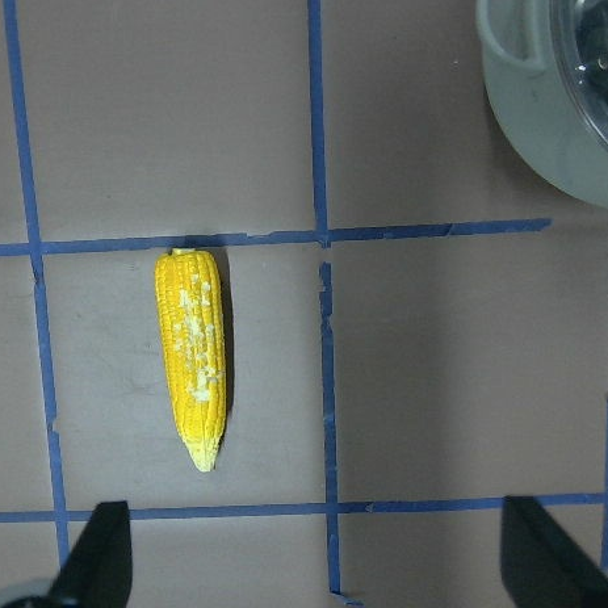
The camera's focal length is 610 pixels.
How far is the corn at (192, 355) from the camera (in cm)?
49.7
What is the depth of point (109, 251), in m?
0.50
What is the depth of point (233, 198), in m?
0.49
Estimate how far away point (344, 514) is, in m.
0.53
